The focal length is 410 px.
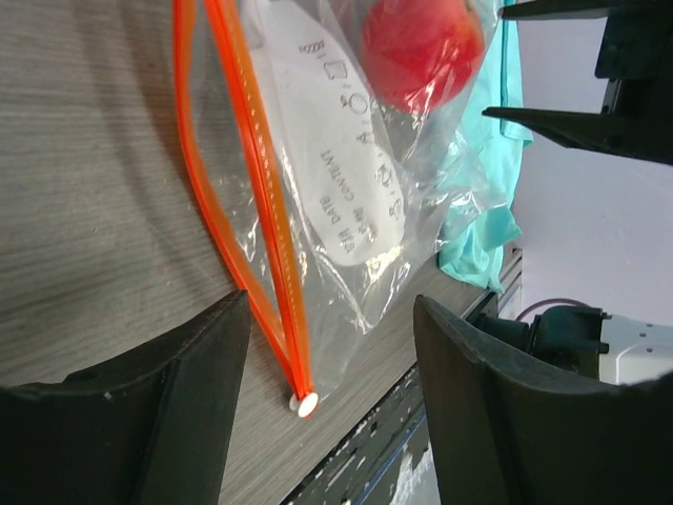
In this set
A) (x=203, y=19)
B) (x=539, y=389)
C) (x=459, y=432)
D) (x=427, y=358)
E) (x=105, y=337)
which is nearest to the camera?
(x=539, y=389)

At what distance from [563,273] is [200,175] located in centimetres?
75.2

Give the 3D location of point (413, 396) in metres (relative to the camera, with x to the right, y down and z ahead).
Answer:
(0.076, 0.141, 0.408)

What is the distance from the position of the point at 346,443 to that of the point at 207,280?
18.6 cm

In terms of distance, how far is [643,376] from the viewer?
0.413 meters

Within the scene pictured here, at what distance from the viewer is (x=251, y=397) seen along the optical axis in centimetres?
22.4

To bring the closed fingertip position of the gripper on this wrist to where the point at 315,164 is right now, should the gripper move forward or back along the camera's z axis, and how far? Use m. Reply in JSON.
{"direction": "forward", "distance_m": 0.025}

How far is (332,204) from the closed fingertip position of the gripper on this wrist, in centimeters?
4.9

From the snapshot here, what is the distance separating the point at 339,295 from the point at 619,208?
0.622m

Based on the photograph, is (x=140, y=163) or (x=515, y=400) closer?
(x=515, y=400)

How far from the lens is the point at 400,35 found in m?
0.245

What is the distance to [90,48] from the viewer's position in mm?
145

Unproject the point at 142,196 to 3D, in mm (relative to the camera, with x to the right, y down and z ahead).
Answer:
(-78, -23, 165)

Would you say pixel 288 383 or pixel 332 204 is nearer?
pixel 332 204

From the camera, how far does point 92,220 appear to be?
150 millimetres

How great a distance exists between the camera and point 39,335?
13.8cm

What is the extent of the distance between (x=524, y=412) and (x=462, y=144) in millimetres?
402

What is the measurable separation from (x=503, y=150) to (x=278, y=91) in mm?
509

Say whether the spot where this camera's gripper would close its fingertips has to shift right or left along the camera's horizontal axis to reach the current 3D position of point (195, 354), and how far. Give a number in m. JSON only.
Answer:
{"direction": "left", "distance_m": 0.029}

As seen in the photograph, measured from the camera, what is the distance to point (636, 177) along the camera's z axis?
2.149 ft

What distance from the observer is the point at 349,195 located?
18.0cm

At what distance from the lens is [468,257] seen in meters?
0.446

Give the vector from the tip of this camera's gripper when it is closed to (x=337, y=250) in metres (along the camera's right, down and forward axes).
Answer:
(0.002, -0.018, 0.037)

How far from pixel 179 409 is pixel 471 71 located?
262 mm

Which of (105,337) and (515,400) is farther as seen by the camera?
(105,337)

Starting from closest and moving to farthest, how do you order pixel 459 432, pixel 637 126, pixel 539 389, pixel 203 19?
pixel 539 389 → pixel 459 432 → pixel 203 19 → pixel 637 126

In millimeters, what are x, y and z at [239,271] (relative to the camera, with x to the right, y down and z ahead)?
(-49, 9, 207)
